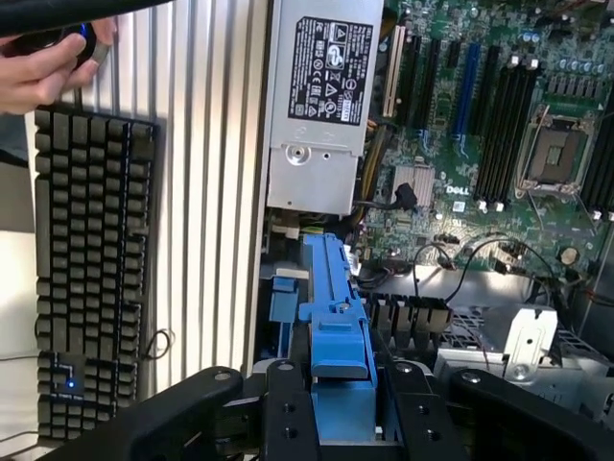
Depth to the keyboard at pixel (91, 269), please. Use millimetres. Number only.
427
The point at (363, 400): more than 50 mm from the lens or not? Write 1 for yes and 0 for no.
1
Check which of the point at (70, 336) and the point at (383, 27) is farther from the camera.
point at (70, 336)
How far does the camera sit from the point at (149, 15), in millimetres? Number only.
392
